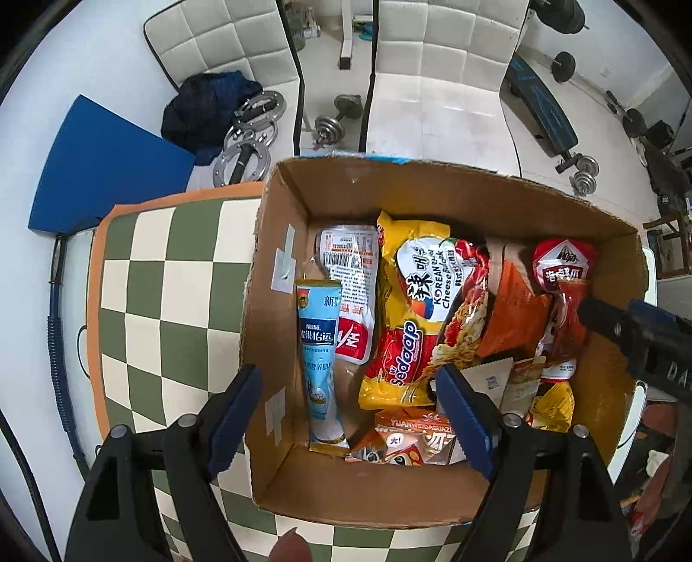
Question: how much farther is point column 187, row 362 compared to point column 288, row 475
Answer: 7.7 centimetres.

Question: What distance is point column 462, row 498 from the camera at?
Answer: 15.6 centimetres.

Question: How far does the camera sit from point column 196, row 395?
Answer: 26.5 centimetres.

Question: Tell me how far into the scene point column 469, row 499 sits, measured from the camera.
Answer: 15.3 centimetres.

Question: Looking at this photo, is point column 203, row 488 or point column 239, row 112 farther from where the picture was taken?
Answer: Point column 239, row 112.

